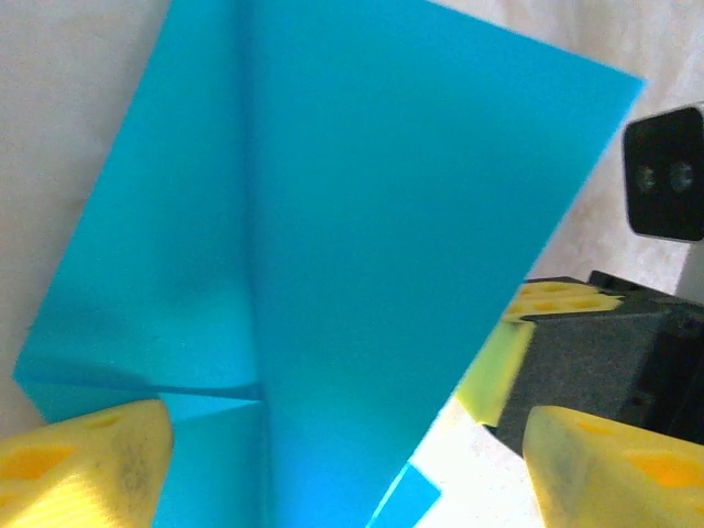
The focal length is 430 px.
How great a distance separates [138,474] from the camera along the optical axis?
80 millimetres

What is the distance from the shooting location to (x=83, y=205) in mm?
83

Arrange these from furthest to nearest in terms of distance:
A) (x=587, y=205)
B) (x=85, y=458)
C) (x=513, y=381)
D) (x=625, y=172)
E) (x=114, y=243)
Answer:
(x=587, y=205), (x=625, y=172), (x=513, y=381), (x=114, y=243), (x=85, y=458)

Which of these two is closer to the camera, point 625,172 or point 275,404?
point 275,404

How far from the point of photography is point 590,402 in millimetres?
120

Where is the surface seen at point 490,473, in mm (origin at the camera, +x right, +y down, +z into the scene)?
(73, 104, 217)

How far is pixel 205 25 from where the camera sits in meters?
0.085

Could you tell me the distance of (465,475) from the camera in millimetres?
202

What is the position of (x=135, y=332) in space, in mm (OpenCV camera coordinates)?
(-44, 14, 90)

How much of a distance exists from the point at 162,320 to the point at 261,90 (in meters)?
0.052

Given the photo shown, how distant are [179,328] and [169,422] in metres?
0.021

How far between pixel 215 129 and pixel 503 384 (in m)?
0.099

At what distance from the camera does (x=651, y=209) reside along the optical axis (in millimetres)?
151

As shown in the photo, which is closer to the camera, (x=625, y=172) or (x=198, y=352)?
(x=198, y=352)

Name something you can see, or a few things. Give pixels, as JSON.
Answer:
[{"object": "creased paper plane", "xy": [352, 220]}]

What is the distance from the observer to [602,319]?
0.116 m

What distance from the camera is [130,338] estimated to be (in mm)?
90

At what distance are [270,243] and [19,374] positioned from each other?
0.176 ft
